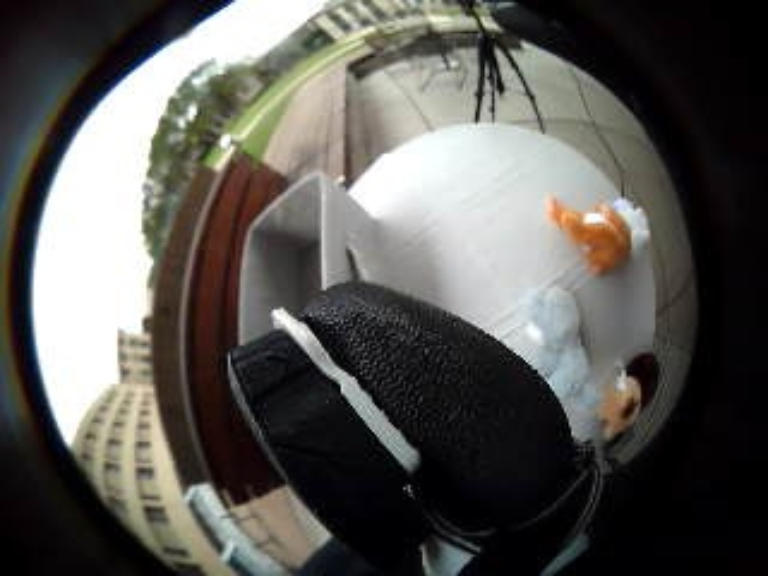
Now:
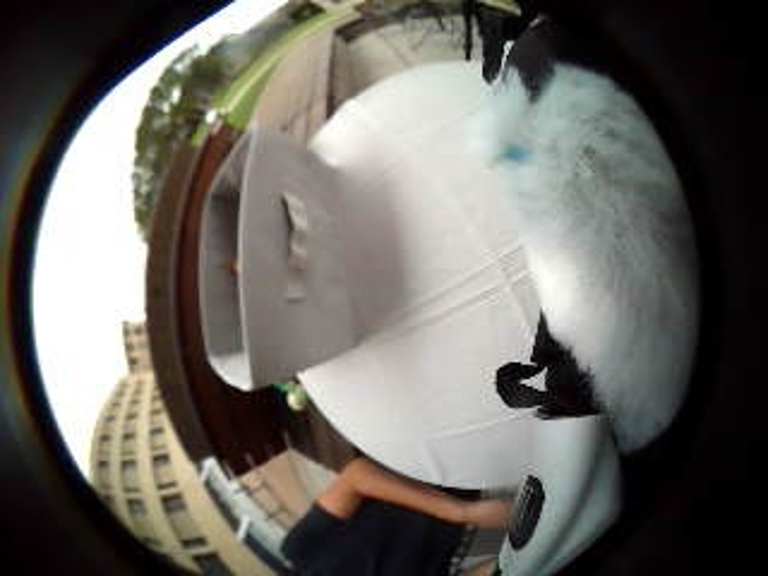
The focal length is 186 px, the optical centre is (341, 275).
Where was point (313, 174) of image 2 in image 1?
[361, 226]
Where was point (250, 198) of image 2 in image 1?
[323, 250]
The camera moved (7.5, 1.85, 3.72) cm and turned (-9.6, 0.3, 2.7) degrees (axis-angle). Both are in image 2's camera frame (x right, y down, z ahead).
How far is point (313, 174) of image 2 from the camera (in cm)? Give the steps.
Match in image 1: (361, 226)
Lens distortion: too large to triangulate
Depth by eye ~ 27.4 cm
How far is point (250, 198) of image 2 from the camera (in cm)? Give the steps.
Match in image 1: (323, 250)
Lens distortion: too large to triangulate
Depth by eye ~ 18.5 cm
